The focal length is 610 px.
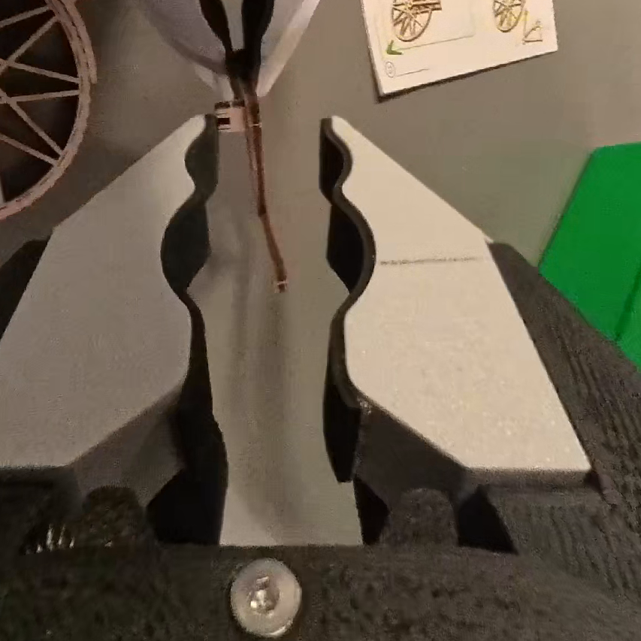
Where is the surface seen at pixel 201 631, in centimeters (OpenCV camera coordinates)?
(-1.0, 2.3, 5.5)

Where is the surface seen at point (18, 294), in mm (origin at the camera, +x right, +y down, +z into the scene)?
(-43, -5, 84)

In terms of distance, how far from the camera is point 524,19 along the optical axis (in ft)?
0.963

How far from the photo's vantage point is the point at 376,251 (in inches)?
3.70

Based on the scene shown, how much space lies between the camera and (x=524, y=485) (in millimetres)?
70

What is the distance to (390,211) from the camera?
102 mm

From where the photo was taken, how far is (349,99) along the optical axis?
21.2cm

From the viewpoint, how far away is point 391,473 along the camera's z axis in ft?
0.255

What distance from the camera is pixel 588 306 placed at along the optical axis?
0.967 feet

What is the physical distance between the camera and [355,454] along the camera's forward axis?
0.081 metres

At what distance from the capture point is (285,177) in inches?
7.71
